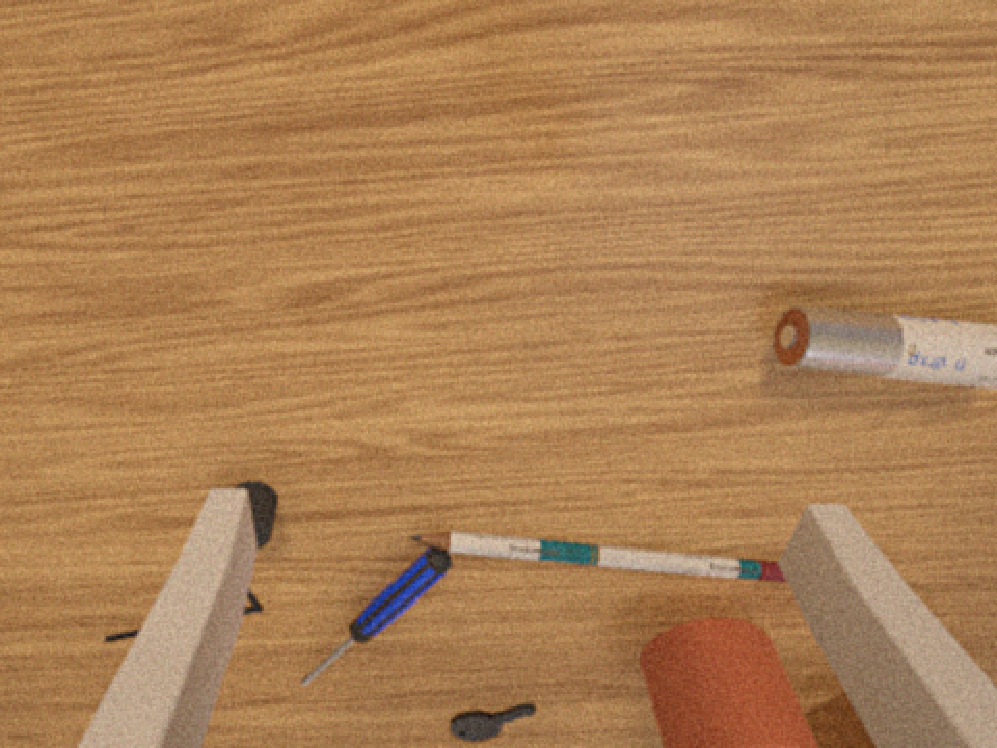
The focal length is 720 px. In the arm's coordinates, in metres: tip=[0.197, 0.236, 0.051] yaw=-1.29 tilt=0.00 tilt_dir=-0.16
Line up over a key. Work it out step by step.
Key: pixel (487, 722)
Where the gripper would land: (483, 280)
Error right in the picture: about 0.024 m
Error up in the picture: about -0.242 m
Picture right, in the arm's axes = (cos(yaw), sin(yaw)) = (cos(-1.29), sin(-1.29)) = (0.277, -0.961)
Picture up, in the arm's axes = (-sin(yaw), cos(yaw)) = (0.961, 0.277)
Move = error right * picture right + error up * picture up = 0.024 * (0.277, -0.961) + (-0.242) * (0.961, 0.277) = (-0.226, -0.090) m
Target = tip + move = (0.197, 0.236) + (-0.226, -0.090) = (-0.029, 0.146) m
Length of the move = sqrt((-0.226)^2 + (-0.090)^2) = 0.243 m
Already lined up (within 0.02 m)? 0.243 >= 0.02, so no
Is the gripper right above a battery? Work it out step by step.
Battery: pixel (902, 348)
Where the gripper would land: (483, 280)
Error right in the picture: about 0.114 m
Error up in the picture: about -0.008 m
Picture right, in the arm's axes = (cos(yaw), sin(yaw)) = (cos(-1.29), sin(-1.29)) = (0.277, -0.961)
Picture up, in the arm's axes = (-sin(yaw), cos(yaw)) = (0.961, 0.277)
Move = error right * picture right + error up * picture up = 0.114 * (0.277, -0.961) + (-0.008) * (0.961, 0.277) = (0.024, -0.112) m
Target = tip + move = (0.197, 0.236) + (0.024, -0.112) = (0.221, 0.124) m
Length of the move = sqrt(0.024^2 + (-0.112)^2) = 0.115 m
Lined up (within 0.02 m)? 0.115 >= 0.02, so no
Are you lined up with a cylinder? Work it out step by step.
Cylinder: pixel (721, 688)
Where the gripper would land: (483, 280)
Error right in the picture: about 0.103 m
Error up in the picture: about -0.158 m
Picture right, in the arm's axes = (cos(yaw), sin(yaw)) = (cos(-1.29), sin(-1.29)) = (0.277, -0.961)
Picture up, in the arm's axes = (-sin(yaw), cos(yaw)) = (0.961, 0.277)
Move = error right * picture right + error up * picture up = 0.103 * (0.277, -0.961) + (-0.158) * (0.961, 0.277) = (-0.123, -0.143) m
Target = tip + move = (0.197, 0.236) + (-0.123, -0.143) = (0.074, 0.093) m
Length of the move = sqrt((-0.123)^2 + (-0.143)^2) = 0.189 m
Lined up (within 0.02 m)? 0.189 >= 0.02, so no
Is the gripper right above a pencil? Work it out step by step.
Pencil: pixel (605, 555)
Where the gripper would land: (483, 280)
Error right in the picture: about 0.055 m
Error up in the picture: about -0.113 m
Picture right, in the arm's axes = (cos(yaw), sin(yaw)) = (cos(-1.29), sin(-1.29)) = (0.277, -0.961)
Picture up, in the arm's axes = (-sin(yaw), cos(yaw)) = (0.961, 0.277)
Move = error right * picture right + error up * picture up = 0.055 * (0.277, -0.961) + (-0.113) * (0.961, 0.277) = (-0.093, -0.084) m
Target = tip + move = (0.197, 0.236) + (-0.093, -0.084) = (0.104, 0.152) m
Length of the move = sqrt((-0.093)^2 + (-0.084)^2) = 0.125 m
Lined up (within 0.02 m)? 0.125 >= 0.02, so no
